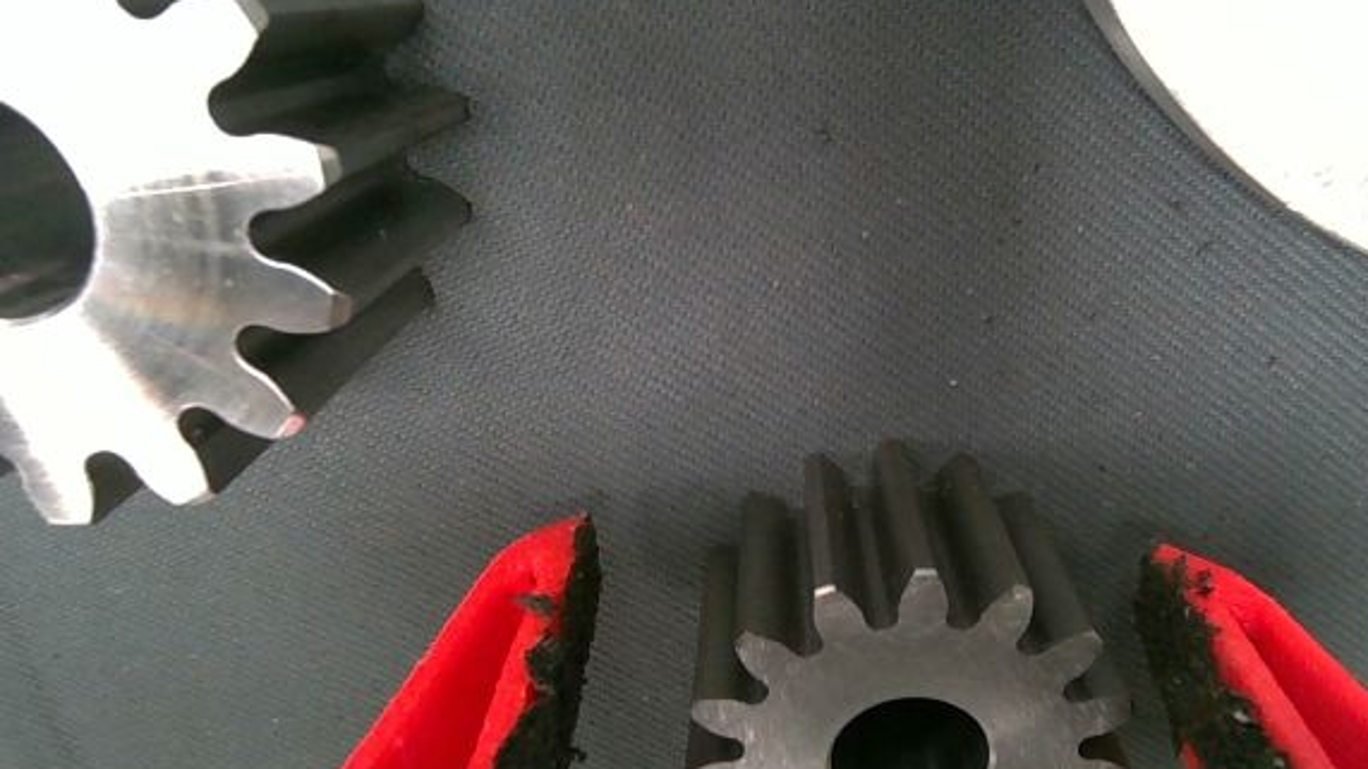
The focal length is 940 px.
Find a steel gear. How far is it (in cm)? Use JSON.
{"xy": [993, 705], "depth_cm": 8.1}
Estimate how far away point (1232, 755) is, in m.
0.074
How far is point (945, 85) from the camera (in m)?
0.089
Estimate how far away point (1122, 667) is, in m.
0.115
